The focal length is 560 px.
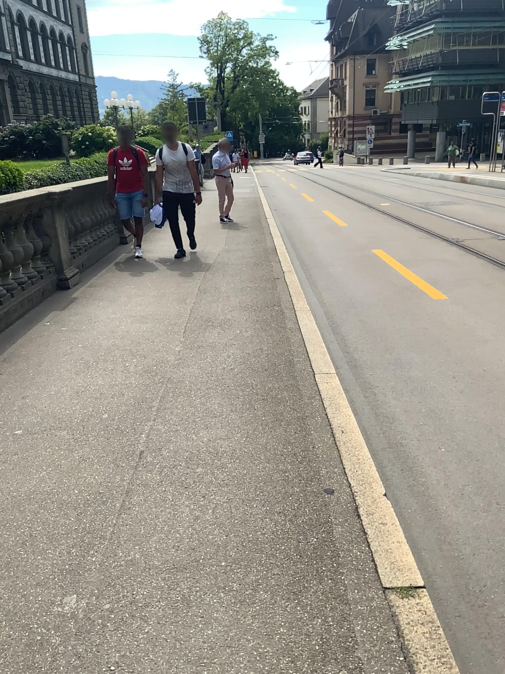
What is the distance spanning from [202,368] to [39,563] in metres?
1.94

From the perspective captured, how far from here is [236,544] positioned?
214 centimetres

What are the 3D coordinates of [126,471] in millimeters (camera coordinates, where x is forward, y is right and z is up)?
(2631, -589, -666)

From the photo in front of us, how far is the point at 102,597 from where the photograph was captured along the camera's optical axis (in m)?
1.89

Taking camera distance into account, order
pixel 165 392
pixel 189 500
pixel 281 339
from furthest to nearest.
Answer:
pixel 281 339
pixel 165 392
pixel 189 500

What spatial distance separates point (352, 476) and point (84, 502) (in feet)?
3.92

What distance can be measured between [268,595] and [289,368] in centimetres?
209

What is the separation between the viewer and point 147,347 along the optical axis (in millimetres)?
4238

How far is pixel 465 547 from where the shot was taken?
7.32 ft

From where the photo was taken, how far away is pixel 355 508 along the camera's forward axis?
2.35 metres

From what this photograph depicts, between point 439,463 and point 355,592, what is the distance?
1117mm

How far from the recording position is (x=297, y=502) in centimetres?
239

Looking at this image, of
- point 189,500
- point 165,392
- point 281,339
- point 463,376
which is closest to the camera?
point 189,500

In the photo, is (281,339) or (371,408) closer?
(371,408)

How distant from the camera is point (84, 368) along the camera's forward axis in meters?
3.86

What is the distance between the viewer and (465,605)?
1.95 meters

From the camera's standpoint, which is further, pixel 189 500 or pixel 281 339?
pixel 281 339

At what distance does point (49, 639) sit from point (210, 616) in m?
0.50

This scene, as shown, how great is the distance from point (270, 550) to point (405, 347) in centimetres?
266

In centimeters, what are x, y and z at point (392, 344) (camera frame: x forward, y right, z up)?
(448, 113, -12)

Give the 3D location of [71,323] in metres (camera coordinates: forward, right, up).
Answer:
(4.80, -1.55, 0.05)

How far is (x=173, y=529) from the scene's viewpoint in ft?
7.32
